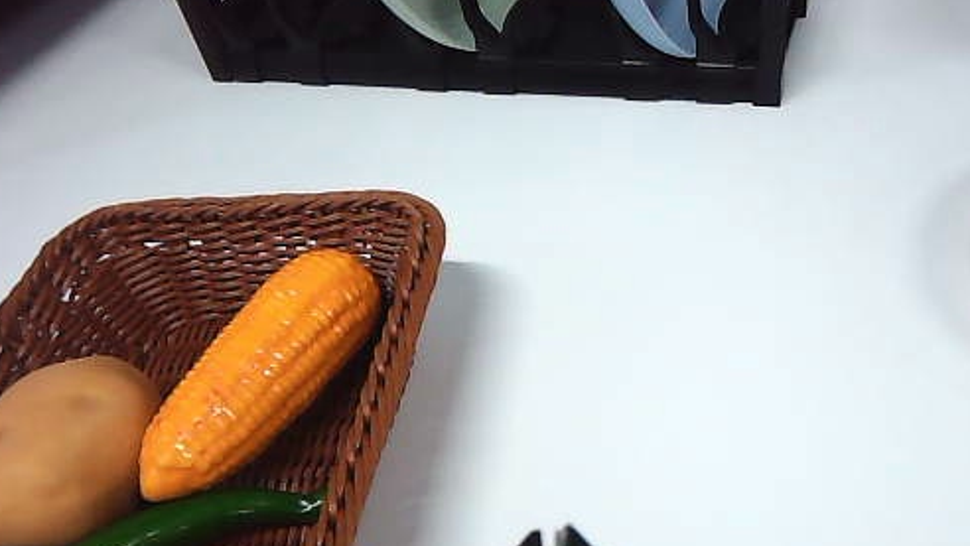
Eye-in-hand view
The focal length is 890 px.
As for the black plate rack at 499,30 and the potato at 50,448, the farther away is the black plate rack.
Judging from the image, the corn at 263,369 is about 126 millimetres long.
Edge to edge, the corn at 263,369 spans 43 millimetres.
